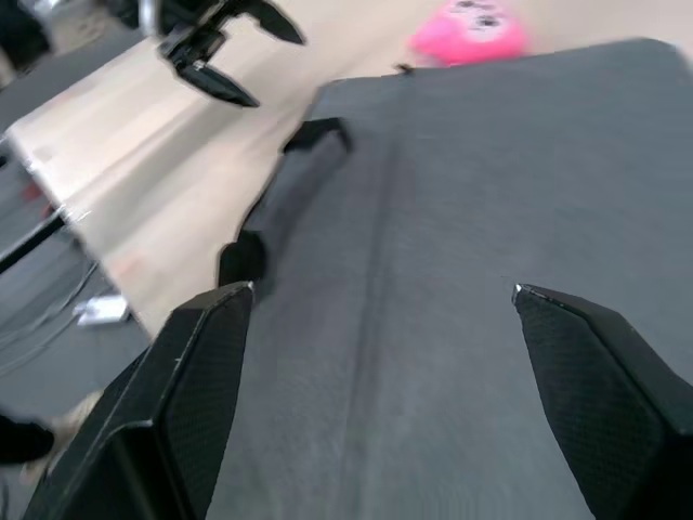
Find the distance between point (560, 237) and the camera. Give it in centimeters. I'd estimate 24.0 cm.
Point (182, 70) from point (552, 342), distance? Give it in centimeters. About 38.2 cm.
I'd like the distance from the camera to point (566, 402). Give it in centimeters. It's about 8.0 cm away.
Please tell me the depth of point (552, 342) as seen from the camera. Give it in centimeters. Somewhere near 8.6 cm.
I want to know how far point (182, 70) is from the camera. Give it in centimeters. The depth is 36.7 cm.
